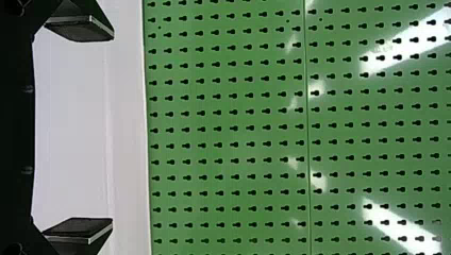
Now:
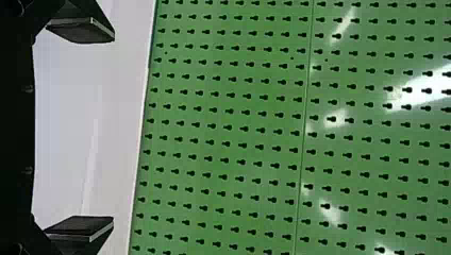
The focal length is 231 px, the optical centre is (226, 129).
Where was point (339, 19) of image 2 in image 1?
out of view
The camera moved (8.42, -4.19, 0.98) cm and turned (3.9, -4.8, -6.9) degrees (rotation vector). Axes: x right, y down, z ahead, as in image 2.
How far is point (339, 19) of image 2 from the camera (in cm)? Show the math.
Match in image 1: out of view, so can't triangulate
Estimated depth ≈ 68.0 cm
